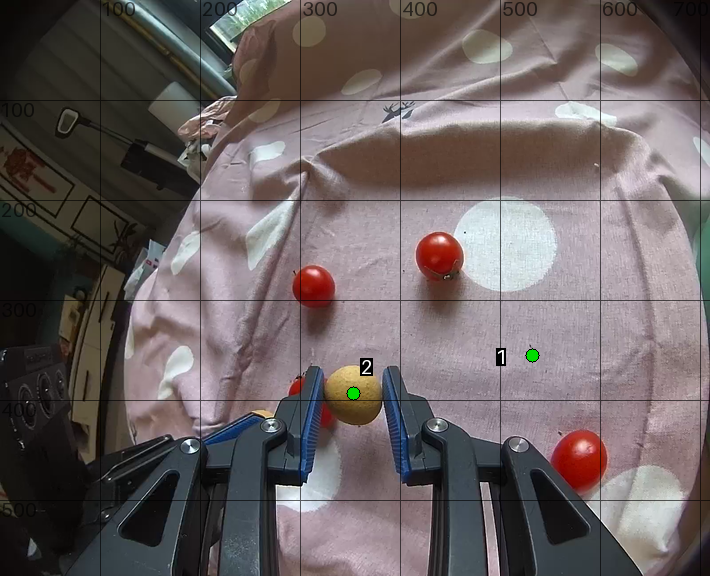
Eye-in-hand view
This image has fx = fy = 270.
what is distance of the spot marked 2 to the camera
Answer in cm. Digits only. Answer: 11.2
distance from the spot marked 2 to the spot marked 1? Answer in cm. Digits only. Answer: 9.2
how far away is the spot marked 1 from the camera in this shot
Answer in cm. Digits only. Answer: 11.7
